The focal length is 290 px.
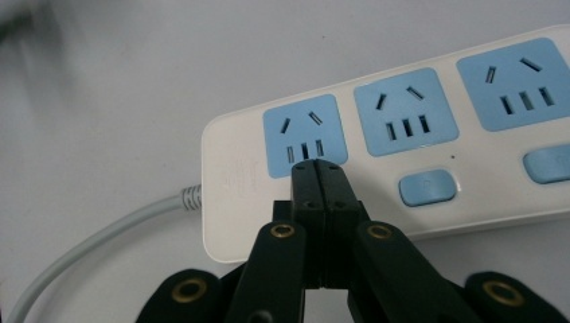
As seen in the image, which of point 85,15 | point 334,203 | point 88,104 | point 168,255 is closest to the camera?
point 334,203

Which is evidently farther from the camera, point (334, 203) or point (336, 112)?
point (336, 112)

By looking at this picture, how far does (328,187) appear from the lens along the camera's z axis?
0.081 metres

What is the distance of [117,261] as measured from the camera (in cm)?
16.6

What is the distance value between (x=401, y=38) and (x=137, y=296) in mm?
202

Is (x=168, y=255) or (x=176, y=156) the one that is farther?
(x=176, y=156)

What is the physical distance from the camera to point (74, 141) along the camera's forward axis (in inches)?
8.36

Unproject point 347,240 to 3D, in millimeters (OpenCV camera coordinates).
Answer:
(16, 20, 73)

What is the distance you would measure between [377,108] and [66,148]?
0.218 m

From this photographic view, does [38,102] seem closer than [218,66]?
No

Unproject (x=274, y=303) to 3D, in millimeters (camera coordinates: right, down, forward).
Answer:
(-2, 24, 49)

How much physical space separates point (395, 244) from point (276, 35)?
6.49 inches

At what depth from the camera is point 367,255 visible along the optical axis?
0.201 feet

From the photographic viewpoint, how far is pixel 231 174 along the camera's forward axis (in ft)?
0.429

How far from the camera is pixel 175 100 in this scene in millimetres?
197

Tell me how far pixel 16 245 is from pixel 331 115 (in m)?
0.223

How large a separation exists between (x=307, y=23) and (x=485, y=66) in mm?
110

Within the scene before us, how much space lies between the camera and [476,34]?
0.151m

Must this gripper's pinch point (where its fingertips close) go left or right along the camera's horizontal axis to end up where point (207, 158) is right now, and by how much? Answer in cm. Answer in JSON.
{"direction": "left", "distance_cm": 4.5}

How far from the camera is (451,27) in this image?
156 millimetres

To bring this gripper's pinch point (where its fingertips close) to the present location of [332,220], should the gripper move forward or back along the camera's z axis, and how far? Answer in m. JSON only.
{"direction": "back", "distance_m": 0.040}

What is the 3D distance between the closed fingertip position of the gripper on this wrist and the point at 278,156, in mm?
20

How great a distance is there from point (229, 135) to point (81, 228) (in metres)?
0.124

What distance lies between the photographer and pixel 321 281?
7.7 cm

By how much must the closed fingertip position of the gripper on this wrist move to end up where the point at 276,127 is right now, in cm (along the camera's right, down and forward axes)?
(-1.3, -2.2, 2.0)

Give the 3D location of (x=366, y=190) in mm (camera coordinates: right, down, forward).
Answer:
(31, 11, 112)

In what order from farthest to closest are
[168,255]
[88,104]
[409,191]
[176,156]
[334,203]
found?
1. [88,104]
2. [176,156]
3. [168,255]
4. [409,191]
5. [334,203]
